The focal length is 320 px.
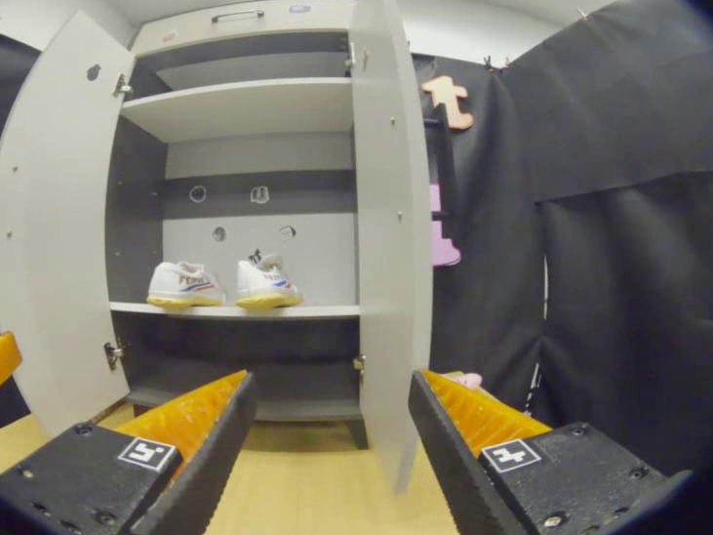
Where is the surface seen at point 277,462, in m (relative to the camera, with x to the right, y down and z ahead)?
(-0.133, 0.407, 0.453)

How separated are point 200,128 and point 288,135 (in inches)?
8.95

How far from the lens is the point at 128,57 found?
0.360 meters

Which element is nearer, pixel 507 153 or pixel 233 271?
pixel 233 271

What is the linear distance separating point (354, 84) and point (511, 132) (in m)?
0.876

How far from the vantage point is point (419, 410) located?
131 mm

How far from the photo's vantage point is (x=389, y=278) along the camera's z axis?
0.294 metres

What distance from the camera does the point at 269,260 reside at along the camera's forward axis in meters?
0.536

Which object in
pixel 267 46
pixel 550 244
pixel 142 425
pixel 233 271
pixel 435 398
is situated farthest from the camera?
pixel 550 244

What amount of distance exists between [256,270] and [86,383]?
1.227 ft

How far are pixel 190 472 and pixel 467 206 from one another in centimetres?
109.7

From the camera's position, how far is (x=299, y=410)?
1.528 ft

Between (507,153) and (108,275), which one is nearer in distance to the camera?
(108,275)

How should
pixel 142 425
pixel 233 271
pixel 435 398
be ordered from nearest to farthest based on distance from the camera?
pixel 142 425, pixel 435 398, pixel 233 271

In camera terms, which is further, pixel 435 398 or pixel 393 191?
pixel 393 191

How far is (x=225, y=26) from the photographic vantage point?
0.402m

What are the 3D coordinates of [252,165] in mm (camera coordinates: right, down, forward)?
(-260, -291, 715)

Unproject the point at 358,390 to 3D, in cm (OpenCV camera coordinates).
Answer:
(0.7, 25.9, 53.7)

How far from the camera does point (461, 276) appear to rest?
1.038 meters

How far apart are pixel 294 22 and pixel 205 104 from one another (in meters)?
0.269

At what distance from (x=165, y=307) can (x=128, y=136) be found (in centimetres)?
43.3

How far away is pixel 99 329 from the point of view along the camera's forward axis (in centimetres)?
39.7

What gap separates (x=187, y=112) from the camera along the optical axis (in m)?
0.515
